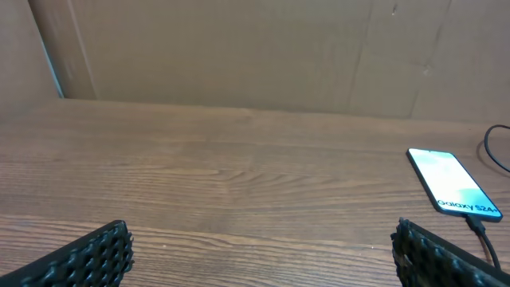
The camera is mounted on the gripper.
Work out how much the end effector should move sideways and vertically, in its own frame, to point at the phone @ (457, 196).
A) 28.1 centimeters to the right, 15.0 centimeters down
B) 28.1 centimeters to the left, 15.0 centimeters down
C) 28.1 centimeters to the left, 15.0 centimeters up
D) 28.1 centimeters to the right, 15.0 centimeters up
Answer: A
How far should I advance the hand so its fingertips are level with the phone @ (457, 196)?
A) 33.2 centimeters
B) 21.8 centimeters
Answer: B
